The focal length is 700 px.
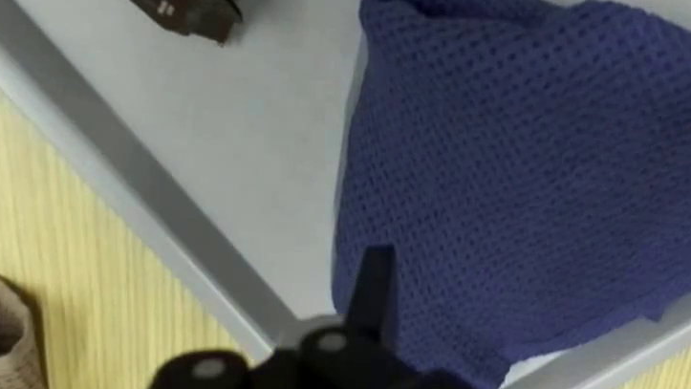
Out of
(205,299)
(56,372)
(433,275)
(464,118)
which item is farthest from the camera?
(56,372)

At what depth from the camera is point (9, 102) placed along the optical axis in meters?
0.290

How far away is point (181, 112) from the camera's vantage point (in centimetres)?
28.2

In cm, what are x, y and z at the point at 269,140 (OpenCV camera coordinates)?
(-2.9, -2.1, 28.3)

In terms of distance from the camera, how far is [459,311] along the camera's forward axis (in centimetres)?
27.4

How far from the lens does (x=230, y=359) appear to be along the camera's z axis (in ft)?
0.378

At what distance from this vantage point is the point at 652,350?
28.8 centimetres

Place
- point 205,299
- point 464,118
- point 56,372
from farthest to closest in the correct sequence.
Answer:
point 56,372 > point 205,299 > point 464,118

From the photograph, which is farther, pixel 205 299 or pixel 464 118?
pixel 205 299

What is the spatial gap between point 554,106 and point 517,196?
0.036 meters

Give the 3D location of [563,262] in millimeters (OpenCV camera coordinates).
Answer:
(84, 26, 261)

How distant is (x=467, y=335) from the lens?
0.281m

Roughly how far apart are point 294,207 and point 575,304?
121mm

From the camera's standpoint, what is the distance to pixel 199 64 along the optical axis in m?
0.274

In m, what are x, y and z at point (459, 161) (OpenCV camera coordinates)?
(0.040, -0.012, 0.243)

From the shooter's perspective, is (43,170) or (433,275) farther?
(43,170)

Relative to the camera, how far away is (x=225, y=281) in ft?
0.959

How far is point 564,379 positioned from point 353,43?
172mm

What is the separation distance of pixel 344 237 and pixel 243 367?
164 mm

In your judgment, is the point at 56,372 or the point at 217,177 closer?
the point at 217,177

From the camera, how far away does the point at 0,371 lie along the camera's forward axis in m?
0.305

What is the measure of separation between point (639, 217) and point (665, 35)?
2.70 inches

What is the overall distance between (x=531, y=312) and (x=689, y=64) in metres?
0.112
